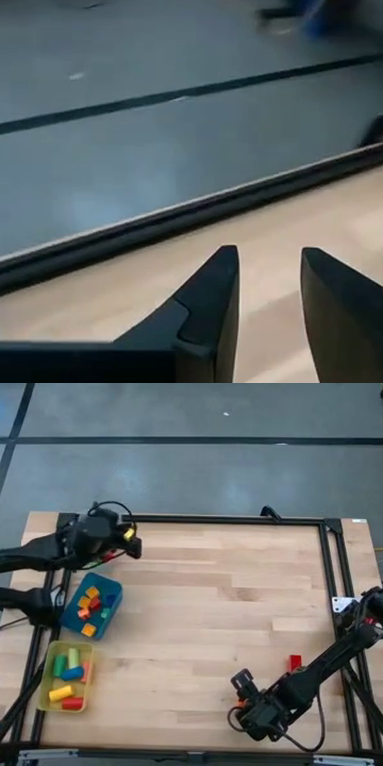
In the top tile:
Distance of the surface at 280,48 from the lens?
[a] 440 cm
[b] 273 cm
[b]
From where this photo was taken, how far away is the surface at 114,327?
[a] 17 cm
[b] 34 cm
[b]
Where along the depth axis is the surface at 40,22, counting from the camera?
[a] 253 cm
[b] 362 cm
[a]
